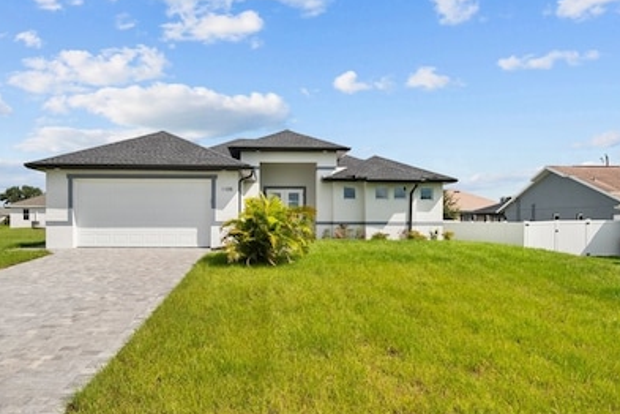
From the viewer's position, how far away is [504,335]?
18.6 feet

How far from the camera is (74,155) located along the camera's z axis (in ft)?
53.4

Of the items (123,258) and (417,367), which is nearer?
(417,367)

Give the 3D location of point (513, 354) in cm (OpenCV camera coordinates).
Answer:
(219, 162, 502)

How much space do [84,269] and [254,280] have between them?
516cm

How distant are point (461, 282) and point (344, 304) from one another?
9.60 feet

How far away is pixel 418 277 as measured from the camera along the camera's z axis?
9.20m

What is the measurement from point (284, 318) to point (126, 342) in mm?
2102

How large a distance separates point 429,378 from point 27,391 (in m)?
3.75

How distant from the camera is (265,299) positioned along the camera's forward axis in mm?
7290

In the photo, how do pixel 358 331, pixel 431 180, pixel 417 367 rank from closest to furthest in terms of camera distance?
pixel 417 367 < pixel 358 331 < pixel 431 180

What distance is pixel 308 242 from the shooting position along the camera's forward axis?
1157cm

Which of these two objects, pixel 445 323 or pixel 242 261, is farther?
pixel 242 261

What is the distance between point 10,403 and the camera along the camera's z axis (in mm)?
3573

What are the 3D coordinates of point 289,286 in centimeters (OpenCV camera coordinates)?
(-40, 150, 827)

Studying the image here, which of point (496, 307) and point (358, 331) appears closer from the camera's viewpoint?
point (358, 331)

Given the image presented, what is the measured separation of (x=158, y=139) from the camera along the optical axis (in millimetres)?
18339

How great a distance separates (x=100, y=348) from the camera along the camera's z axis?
510cm

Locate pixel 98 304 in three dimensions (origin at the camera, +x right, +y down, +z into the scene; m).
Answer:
(-3.67, 1.69, 7.41)

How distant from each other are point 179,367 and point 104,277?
6.62m

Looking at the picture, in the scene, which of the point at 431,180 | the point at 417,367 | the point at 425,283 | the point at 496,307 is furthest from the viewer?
the point at 431,180

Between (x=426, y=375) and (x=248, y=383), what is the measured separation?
5.61 ft

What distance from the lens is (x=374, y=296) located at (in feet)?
24.9
